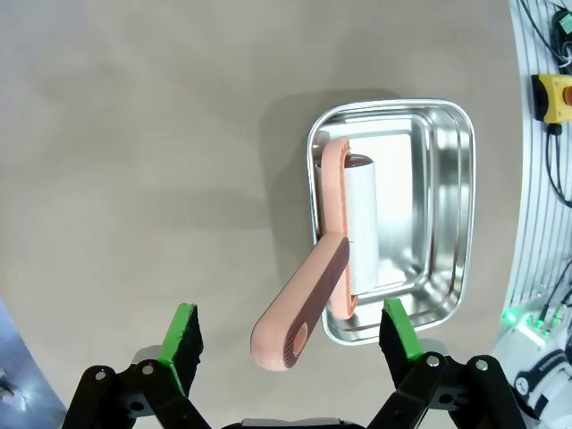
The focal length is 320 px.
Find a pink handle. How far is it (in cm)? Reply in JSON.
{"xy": [281, 332], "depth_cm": 13.3}
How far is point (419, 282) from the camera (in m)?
0.29
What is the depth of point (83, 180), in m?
0.24
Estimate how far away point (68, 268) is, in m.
0.26
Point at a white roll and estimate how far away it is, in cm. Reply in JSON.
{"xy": [360, 192], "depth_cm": 21.7}
